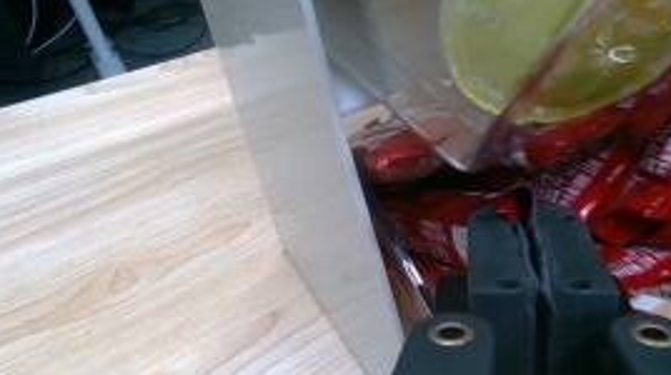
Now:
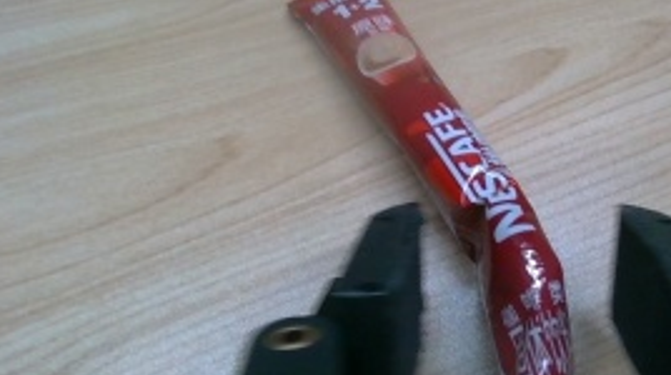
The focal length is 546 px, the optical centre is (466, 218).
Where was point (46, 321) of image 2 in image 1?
out of view
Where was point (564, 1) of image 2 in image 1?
[80, 373]
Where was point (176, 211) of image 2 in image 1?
out of view
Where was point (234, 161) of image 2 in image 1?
out of view
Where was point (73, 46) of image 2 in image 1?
out of view
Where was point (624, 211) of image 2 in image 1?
on the gripper
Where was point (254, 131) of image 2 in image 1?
out of view
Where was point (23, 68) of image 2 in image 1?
out of view
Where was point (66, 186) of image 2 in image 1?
out of view
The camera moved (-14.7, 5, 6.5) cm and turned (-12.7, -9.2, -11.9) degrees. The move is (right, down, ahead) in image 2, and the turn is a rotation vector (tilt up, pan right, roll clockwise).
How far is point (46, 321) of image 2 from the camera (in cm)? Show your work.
Same point in image 1: out of view, so can't triangulate
Depth by eye ≈ 11.0 cm
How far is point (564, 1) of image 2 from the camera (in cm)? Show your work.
Same point in image 1: (80, 373)
Lens distortion: small
Without the rotation = (80, 373) rotated by (12.7, 9.2, 11.9) degrees = (196, 176)
Shift in x = 196 − 564 = -368 px
Pixels from centre = 196 − 466 = -270 px
Depth = (focal length × move right − pixels from centre × move ahead) ÷ shift = (546 × (-14.7) − (-270) × 6.5) ÷ (-368) = (-8026.2 − (-1755)) ÷ (-368) = -6271.2 ÷ (-368) = 17.0 cm
